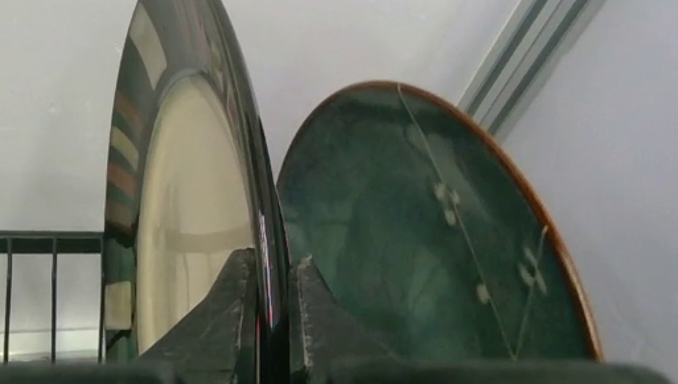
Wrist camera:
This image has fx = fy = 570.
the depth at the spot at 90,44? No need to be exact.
That's 31 centimetres.

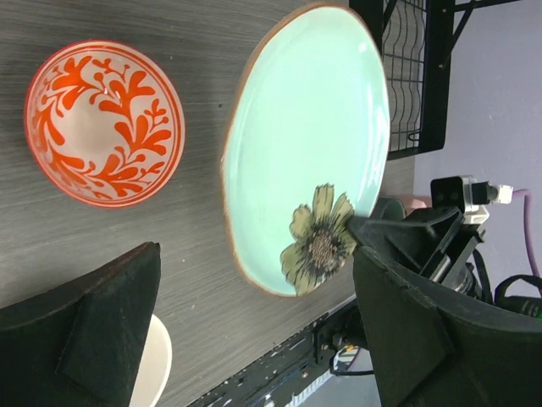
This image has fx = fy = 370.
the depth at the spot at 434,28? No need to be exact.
That's 68 centimetres.

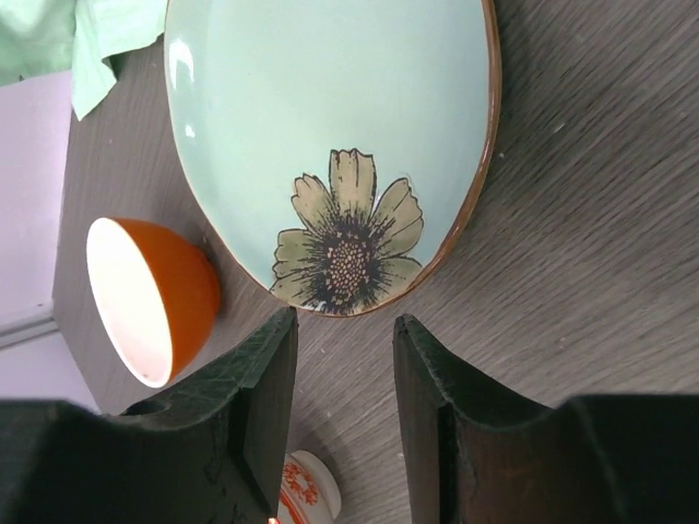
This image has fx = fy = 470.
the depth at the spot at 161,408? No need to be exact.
That's 7 centimetres.

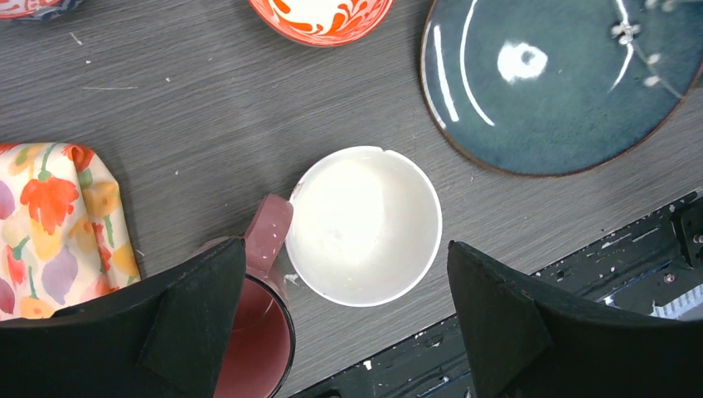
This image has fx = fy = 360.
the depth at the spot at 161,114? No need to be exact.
That's 28 centimetres.

